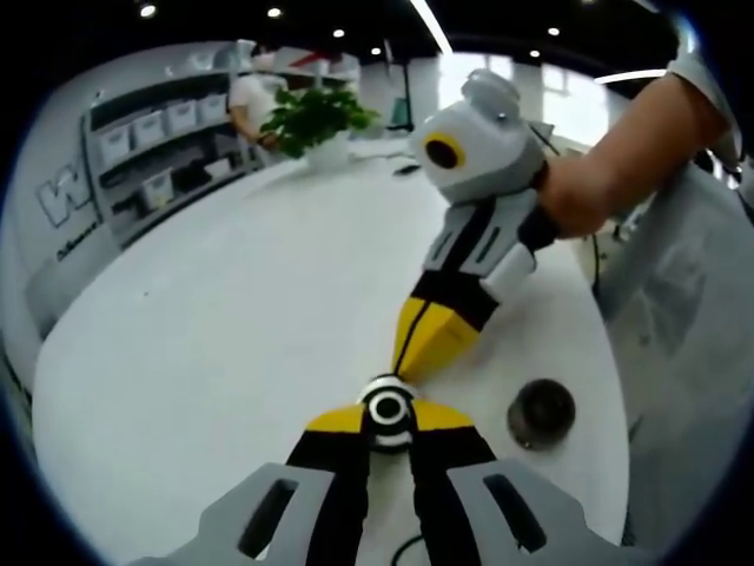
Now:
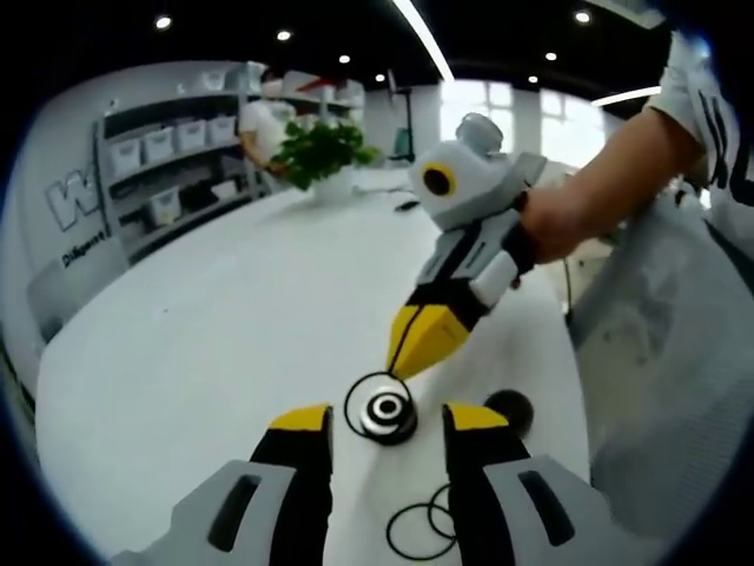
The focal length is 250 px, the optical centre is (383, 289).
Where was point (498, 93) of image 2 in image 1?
[499, 66]
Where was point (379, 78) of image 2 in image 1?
[375, 51]
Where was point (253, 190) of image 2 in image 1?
[247, 166]
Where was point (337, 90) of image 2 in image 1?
[332, 64]
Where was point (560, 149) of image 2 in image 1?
[563, 124]
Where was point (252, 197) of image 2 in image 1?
[246, 172]
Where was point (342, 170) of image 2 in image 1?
[337, 136]
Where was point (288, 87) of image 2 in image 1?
[280, 63]
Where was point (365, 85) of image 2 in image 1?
[361, 59]
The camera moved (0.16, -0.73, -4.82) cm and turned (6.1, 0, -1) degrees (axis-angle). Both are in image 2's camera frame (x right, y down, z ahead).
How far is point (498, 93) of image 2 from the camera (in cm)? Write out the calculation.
In image 1: (499, 66)
Lens distortion: too large to triangulate
Depth ≈ 335.1 cm
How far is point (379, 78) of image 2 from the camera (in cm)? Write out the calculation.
In image 1: (375, 51)
Lens distortion: too large to triangulate
Depth ≈ 369.2 cm
